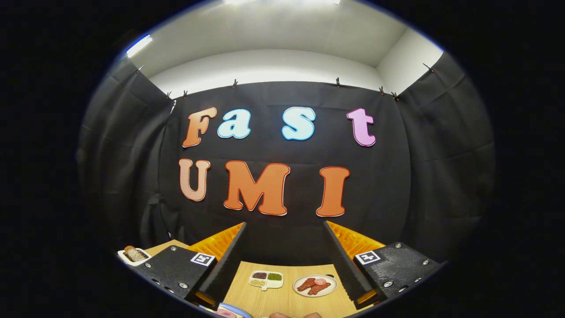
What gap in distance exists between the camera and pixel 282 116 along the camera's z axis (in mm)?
855

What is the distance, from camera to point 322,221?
697mm

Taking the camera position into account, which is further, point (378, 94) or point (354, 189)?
point (378, 94)

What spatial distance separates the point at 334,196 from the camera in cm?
72.0

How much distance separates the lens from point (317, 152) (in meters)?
0.776

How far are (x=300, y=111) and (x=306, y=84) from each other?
33.0 centimetres

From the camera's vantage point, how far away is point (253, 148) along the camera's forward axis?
821 millimetres

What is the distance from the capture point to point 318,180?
2.436 ft

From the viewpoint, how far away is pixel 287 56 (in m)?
1.379

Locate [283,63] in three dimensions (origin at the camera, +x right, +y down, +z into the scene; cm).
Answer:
(-3.8, -139.3, 133.8)

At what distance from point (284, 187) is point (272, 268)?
54.1 centimetres

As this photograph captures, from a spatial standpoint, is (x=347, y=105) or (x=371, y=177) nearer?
(x=371, y=177)

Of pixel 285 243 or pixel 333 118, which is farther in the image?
pixel 333 118

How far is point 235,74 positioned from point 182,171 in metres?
1.343

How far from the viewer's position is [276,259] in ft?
2.196

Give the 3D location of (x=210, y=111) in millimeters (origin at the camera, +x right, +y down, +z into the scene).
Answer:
(-584, -468, 944)

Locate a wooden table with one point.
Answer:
(282, 300)

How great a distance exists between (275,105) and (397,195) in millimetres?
1043

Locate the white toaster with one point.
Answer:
[126, 259]
